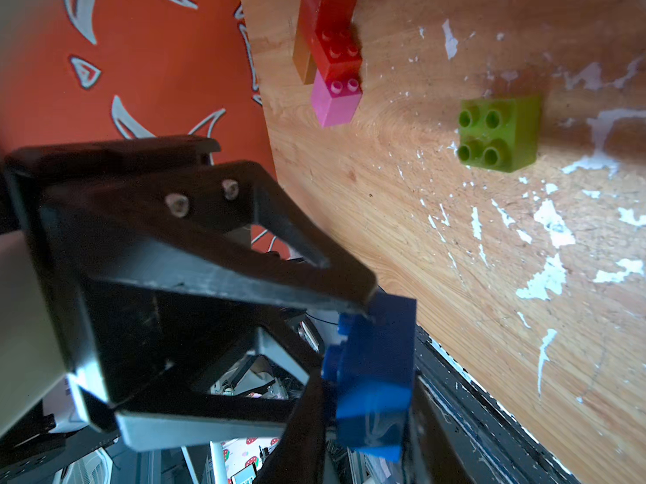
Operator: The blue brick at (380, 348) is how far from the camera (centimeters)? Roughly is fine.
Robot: 9
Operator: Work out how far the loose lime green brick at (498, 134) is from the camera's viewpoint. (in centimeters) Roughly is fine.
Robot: 14
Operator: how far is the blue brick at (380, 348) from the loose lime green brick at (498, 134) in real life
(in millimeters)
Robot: 107
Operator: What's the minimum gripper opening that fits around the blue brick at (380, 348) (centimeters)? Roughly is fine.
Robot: 3
